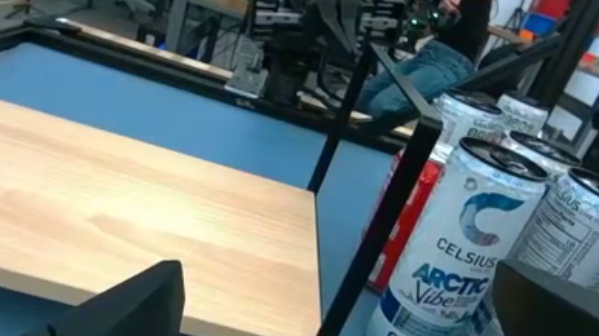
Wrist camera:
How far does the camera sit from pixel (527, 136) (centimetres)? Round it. 39 centimetres
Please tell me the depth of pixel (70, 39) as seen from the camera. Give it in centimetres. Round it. 76 centimetres
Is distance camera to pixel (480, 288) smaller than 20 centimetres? Nope
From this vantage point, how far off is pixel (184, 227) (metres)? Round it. 0.32 metres
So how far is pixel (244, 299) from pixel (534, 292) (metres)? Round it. 0.21 metres
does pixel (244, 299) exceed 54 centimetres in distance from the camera Nope
